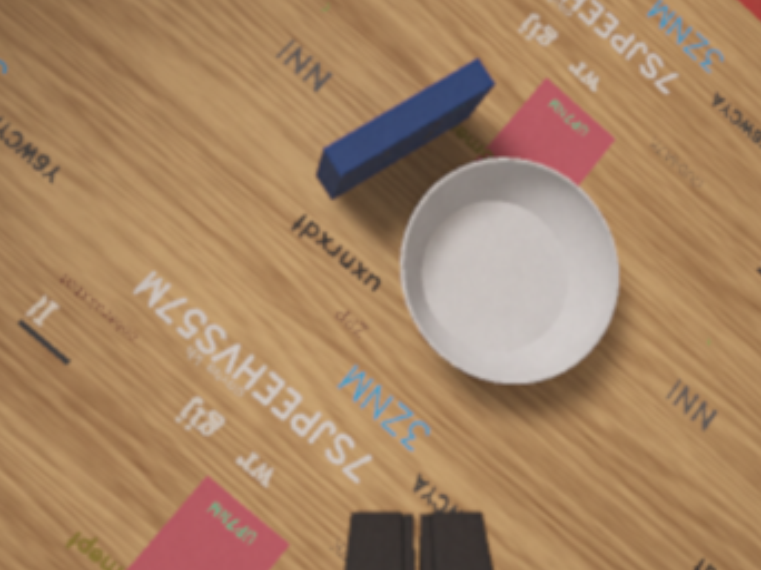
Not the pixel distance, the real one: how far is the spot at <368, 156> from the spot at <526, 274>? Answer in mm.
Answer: around 107 millimeters
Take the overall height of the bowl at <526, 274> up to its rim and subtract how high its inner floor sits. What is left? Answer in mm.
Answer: around 25 millimeters
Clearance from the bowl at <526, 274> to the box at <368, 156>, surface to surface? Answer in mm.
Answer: around 23 millimeters
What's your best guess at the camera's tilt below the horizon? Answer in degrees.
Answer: around 79 degrees
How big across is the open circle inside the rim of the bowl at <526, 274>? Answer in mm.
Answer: around 106 millimeters
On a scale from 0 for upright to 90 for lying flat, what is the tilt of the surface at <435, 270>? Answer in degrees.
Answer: around 89 degrees
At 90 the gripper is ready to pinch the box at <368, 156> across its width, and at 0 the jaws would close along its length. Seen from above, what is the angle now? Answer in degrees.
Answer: around 33 degrees
